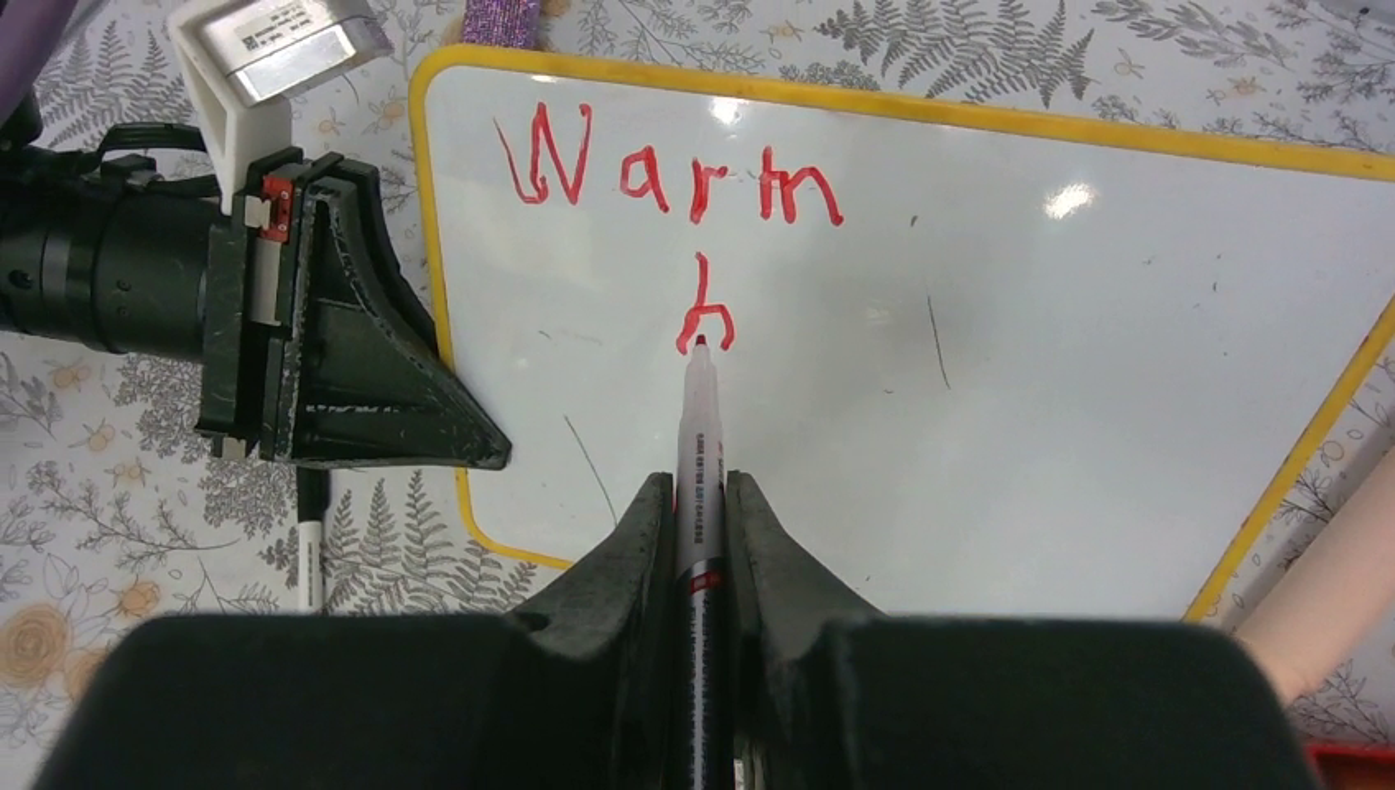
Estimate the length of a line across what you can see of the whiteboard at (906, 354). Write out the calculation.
Real span ≈ 29.5 cm
Opposite edges: (436, 296), (1318, 406)
Span in pixels = √((1318 - 436)² + (406 - 296)²) = 889 px
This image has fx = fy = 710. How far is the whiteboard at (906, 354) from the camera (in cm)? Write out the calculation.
Distance from the camera = focal length × real span / span in pixels = 710 × 29.5 / 889 = 23.6 cm
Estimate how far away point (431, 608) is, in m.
0.342
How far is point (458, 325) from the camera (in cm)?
26.7
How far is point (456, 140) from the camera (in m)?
0.229
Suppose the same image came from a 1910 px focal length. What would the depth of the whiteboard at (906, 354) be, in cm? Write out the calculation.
Distance from the camera = focal length × real span / span in pixels = 1910 × 29.5 / 889 = 63.4 cm
